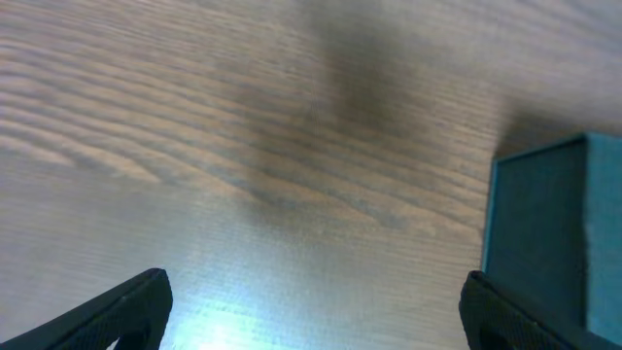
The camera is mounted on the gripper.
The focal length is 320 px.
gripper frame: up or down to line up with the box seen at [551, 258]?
Down.
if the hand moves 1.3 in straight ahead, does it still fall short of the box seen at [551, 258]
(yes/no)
Yes.
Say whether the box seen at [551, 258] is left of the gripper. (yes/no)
No.
